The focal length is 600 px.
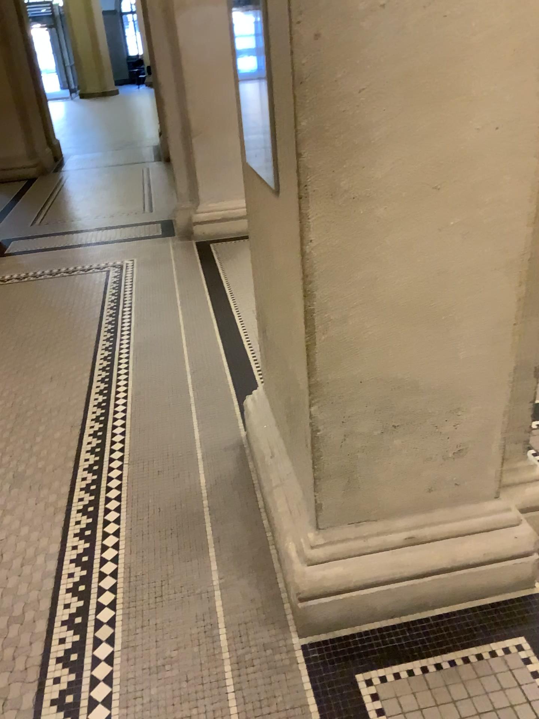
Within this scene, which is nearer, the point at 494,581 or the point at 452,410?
the point at 452,410

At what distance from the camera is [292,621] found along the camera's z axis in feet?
5.60

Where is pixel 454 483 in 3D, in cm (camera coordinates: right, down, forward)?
(53, 37, 168)

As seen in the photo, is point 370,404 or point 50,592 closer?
point 370,404

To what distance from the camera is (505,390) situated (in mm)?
1569

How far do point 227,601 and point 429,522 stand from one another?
66 centimetres

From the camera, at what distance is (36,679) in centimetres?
163

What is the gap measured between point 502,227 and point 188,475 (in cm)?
155

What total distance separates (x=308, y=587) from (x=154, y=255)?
3.72 meters

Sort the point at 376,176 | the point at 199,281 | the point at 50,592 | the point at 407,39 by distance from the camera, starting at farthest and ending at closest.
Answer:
the point at 199,281 → the point at 50,592 → the point at 376,176 → the point at 407,39

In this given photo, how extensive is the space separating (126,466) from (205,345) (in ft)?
3.53

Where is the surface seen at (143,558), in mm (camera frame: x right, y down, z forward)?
(-418, 693, 1996)

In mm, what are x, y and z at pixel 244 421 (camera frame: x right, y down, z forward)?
(-106, 308, 2637)

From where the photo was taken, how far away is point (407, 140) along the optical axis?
4.01 feet

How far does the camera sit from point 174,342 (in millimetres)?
3449

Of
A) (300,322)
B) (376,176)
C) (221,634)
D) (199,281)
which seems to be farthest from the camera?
(199,281)

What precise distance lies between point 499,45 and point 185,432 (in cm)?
195

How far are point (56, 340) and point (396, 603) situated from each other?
8.64ft

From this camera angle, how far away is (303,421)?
1.52 meters

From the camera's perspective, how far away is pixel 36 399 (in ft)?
9.83

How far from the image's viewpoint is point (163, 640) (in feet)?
5.63

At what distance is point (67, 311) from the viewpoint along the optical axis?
400 centimetres

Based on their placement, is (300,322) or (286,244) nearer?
(300,322)
